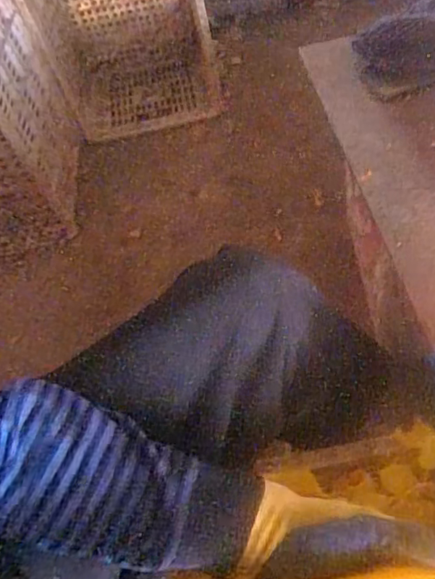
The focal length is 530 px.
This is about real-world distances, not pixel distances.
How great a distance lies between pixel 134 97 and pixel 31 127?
0.393 meters

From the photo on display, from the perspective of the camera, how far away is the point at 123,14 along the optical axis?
50.75 inches

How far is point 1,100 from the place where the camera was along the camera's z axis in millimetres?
900

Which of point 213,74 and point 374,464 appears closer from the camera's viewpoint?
point 374,464

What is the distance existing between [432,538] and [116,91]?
130.9 centimetres

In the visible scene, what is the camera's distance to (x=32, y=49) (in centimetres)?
106.2

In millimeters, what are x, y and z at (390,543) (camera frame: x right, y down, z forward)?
(120, 171, 375)

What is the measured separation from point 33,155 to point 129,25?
0.502 metres

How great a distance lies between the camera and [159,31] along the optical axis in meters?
1.320

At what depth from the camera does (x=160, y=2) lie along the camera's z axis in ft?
4.130

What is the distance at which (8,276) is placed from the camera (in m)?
1.179

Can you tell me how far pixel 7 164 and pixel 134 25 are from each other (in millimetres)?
567

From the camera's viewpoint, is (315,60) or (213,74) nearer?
(315,60)

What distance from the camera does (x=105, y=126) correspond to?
4.354ft

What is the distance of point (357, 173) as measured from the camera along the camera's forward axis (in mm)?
647

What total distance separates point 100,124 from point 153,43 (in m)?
0.260

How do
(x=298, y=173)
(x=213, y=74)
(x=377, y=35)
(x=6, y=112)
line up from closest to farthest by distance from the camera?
(x=377, y=35) < (x=6, y=112) < (x=298, y=173) < (x=213, y=74)

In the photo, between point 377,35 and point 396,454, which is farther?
point 377,35

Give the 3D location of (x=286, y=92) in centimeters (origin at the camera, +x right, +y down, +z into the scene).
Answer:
(17.3, -50.0, 127.3)

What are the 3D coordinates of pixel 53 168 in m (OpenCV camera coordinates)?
(-0.319, -0.243, 1.070)

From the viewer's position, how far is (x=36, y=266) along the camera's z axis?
1176 mm

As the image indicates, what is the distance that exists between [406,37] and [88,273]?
797 millimetres

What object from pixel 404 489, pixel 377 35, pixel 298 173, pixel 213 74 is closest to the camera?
pixel 404 489
